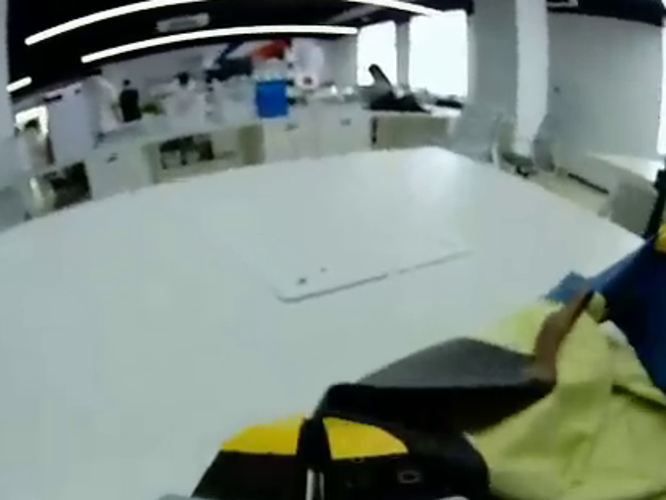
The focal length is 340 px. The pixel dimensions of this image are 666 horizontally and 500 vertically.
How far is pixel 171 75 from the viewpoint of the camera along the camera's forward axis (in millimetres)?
5031

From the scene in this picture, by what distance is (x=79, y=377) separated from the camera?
0.808 ft

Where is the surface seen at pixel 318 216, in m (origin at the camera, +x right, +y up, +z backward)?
(-0.025, 0.059, -0.597)

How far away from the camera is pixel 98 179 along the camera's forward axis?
1.70m

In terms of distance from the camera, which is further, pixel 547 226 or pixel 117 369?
pixel 547 226

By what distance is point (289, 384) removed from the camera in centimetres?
26.2

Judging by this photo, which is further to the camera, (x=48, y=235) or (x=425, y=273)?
(x=48, y=235)

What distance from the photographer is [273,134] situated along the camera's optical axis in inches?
83.25

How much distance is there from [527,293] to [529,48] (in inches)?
159.38

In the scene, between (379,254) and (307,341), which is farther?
(379,254)

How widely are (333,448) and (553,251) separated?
542 millimetres

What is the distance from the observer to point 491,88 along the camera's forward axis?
3437mm

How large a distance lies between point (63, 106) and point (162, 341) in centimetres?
206.6

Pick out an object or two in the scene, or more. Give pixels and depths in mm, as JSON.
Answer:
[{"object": "template", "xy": [369, 269], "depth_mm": 432}]

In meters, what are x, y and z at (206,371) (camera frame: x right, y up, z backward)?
(-0.110, -0.105, -0.271)

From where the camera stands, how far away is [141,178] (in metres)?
1.86

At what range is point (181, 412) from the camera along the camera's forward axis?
22.8 cm

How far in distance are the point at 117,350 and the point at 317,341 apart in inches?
8.13
